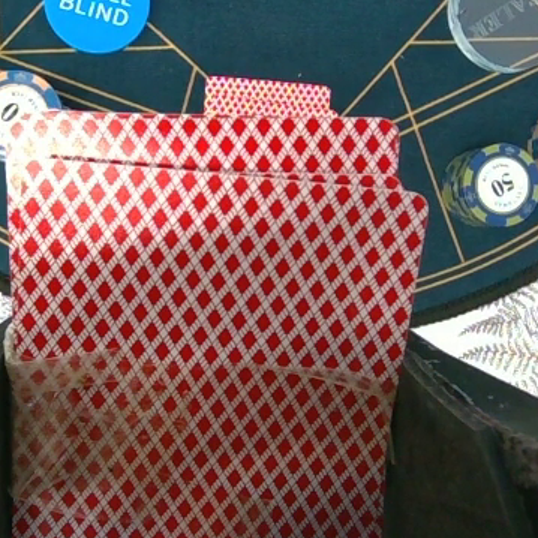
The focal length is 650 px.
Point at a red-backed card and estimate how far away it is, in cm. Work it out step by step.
Position in the image: (239, 96)
Endpoints: (206, 95), (330, 98)
Size in the image = sqrt((330 - 206)**2 + (98 - 95)**2) = 124 px
Real size ~ 6.2 cm
Distance = focal length * real size / size in the image = 650 * 6.2 / 124 = 32.5 cm
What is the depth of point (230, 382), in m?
0.11
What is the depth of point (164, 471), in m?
0.11
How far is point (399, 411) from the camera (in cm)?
10.3
